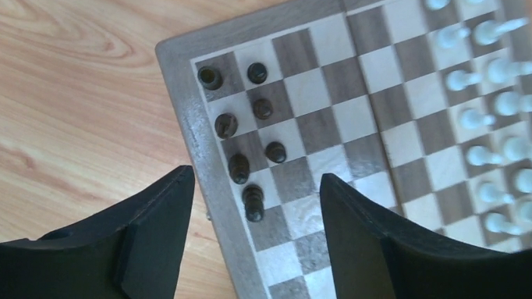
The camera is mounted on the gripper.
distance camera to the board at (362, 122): 262 mm
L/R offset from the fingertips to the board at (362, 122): right: 81 mm
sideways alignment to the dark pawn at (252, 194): left: 4 mm
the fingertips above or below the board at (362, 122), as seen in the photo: below
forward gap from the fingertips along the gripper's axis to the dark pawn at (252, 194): 46 mm
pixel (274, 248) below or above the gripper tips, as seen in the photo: below
